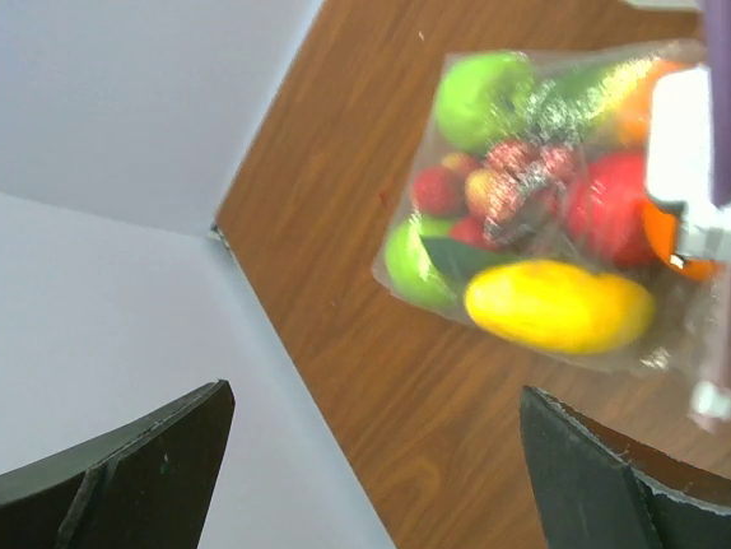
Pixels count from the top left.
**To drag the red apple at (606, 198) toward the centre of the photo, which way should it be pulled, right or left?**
left

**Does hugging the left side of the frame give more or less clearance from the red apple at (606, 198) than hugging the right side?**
more

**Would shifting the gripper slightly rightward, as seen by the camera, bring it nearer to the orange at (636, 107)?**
yes

